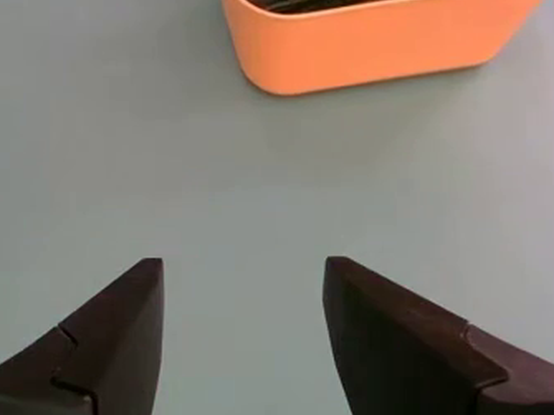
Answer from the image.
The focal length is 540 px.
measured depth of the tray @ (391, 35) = 0.32 meters
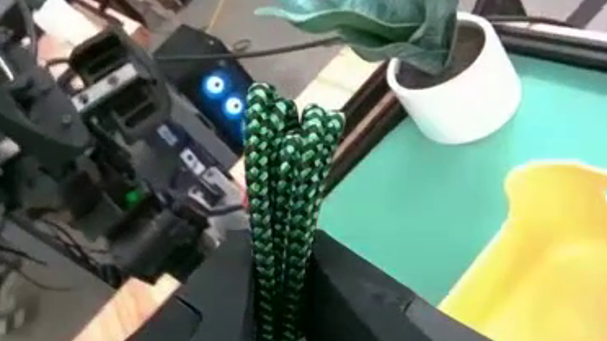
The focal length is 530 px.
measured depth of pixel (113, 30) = 0.30 meters
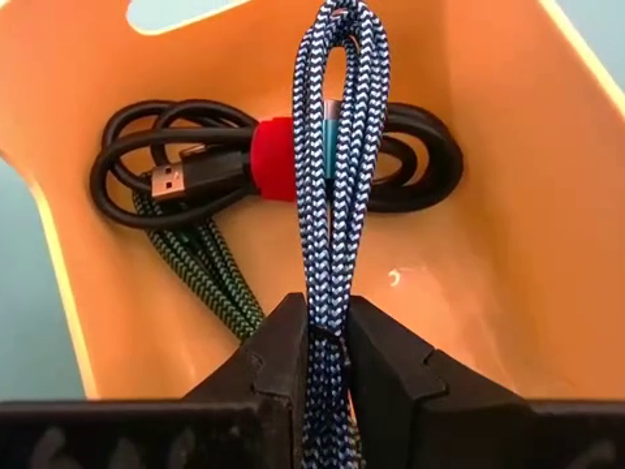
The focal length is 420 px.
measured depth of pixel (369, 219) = 0.17 meters
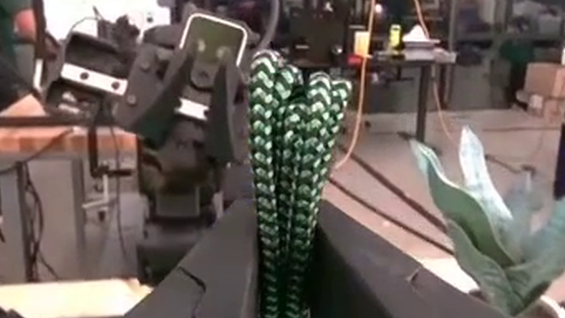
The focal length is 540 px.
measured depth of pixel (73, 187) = 2.14 meters
